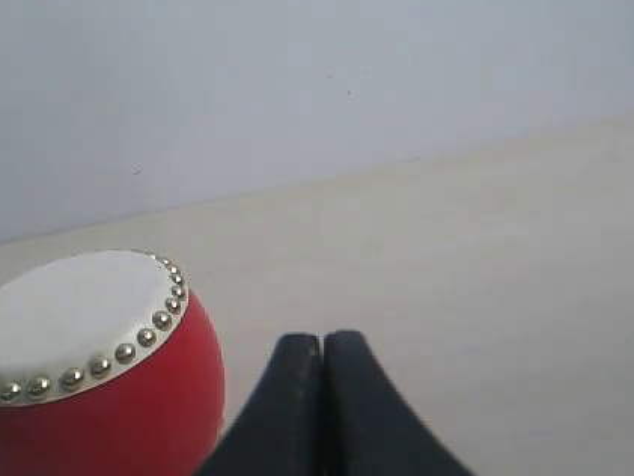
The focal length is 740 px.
1. From where this photo was taken, how far away is pixel column 226, row 6?
about 591 mm
2. Kindly provide the distance between pixel column 582, row 314 and the red drum located at column 79, row 392.
about 293 mm
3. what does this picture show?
a small drum with shiny studs sits at the left on a plain pale surface, with dark gripper fingers poking in at the bottom.
4. The red drum located at column 79, row 392 — depth?
about 324 mm
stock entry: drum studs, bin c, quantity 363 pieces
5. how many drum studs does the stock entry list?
it lists 363 pieces.
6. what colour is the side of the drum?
the side of the drum is red.
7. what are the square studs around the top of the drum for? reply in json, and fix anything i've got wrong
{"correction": "the studs are round, not square", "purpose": "they look like they hold the drum skin on or decorate its edge"}
